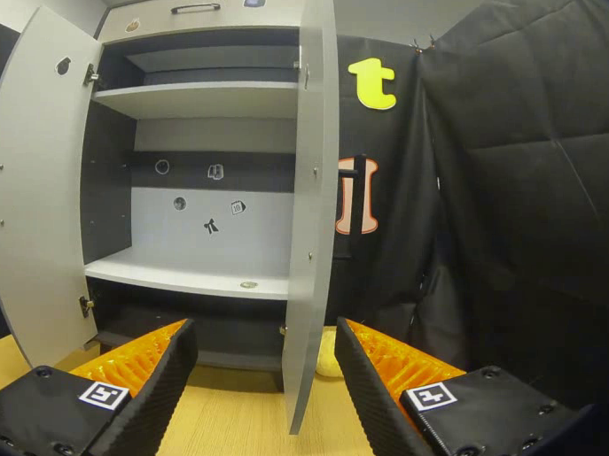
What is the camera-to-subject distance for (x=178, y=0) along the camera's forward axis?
37.4 centimetres

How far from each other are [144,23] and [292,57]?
1.247ft

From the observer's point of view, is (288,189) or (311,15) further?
(288,189)

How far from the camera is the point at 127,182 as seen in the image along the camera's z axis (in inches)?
26.34

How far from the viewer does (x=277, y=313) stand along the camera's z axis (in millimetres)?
766

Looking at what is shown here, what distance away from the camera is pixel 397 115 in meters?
1.042

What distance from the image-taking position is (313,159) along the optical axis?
0.294 m

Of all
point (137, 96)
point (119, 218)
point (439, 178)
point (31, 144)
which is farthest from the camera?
point (439, 178)

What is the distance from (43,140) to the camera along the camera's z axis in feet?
1.006

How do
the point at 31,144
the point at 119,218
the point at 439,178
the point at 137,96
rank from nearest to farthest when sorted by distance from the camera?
the point at 31,144 < the point at 137,96 < the point at 119,218 < the point at 439,178

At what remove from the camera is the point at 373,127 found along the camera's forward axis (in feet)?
3.388

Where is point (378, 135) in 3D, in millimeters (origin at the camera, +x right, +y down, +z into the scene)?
(299, -403, 1039)

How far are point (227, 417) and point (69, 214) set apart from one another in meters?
0.586

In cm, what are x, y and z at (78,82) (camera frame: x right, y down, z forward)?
(-42.8, -31.2, 34.5)

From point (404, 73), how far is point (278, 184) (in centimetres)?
86.1

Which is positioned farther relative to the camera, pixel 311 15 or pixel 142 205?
pixel 142 205

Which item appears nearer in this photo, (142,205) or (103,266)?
(103,266)

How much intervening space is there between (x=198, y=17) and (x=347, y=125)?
731 millimetres

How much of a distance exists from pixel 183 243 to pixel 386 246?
29.53 inches

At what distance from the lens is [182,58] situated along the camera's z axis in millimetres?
554

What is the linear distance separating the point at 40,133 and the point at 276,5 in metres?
0.541

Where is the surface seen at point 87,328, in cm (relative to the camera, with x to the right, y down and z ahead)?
(-46.7, 27.1, 45.8)

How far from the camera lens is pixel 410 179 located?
107.2cm
